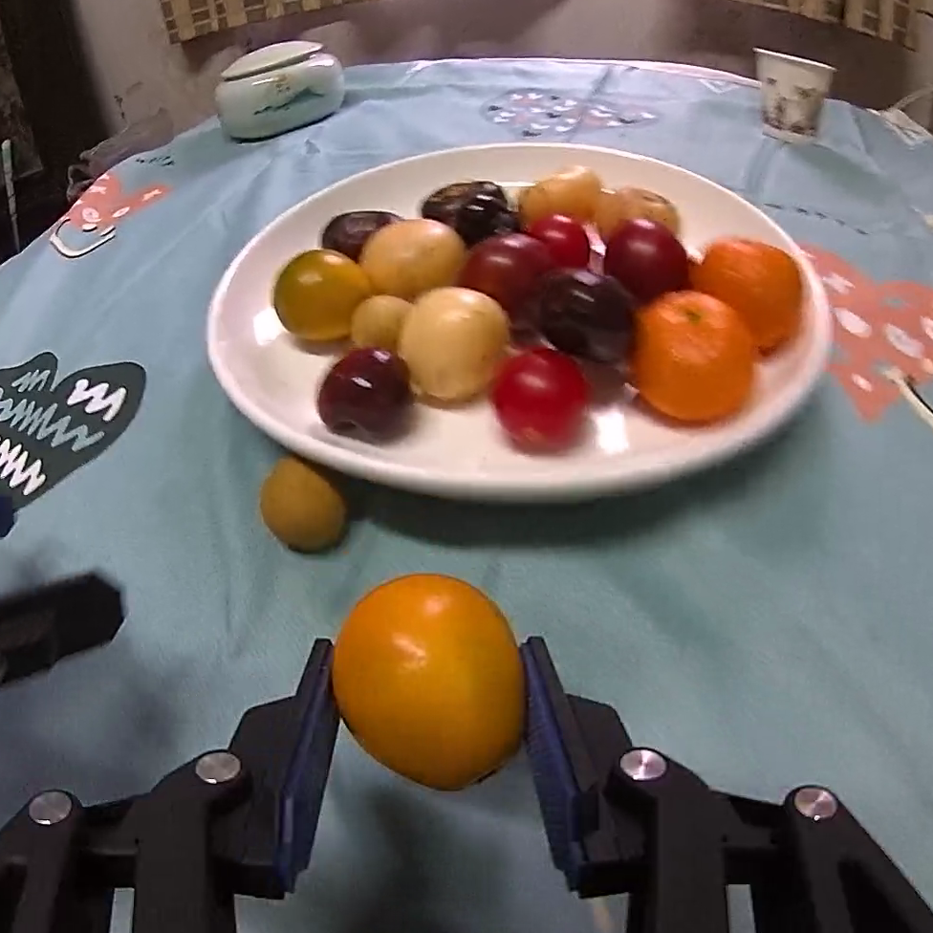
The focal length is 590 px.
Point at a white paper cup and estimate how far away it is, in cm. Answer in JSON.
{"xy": [793, 87], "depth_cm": 33.1}
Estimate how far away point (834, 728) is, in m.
0.12
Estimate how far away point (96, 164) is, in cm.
83.9
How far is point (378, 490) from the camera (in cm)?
19.3
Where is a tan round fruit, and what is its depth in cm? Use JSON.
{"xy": [417, 255], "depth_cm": 22.4}
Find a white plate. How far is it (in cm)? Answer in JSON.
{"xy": [623, 437], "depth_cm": 18.6}
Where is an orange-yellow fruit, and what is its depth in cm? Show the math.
Location: (427, 661)
Edges: (333, 682), (523, 682)
Size in pixels = 523 - 333 = 190 px
Real size ≈ 3.5 cm
Depth = focal length * real size / size in pixels = 590 * 3.5 / 190 = 10.9 cm
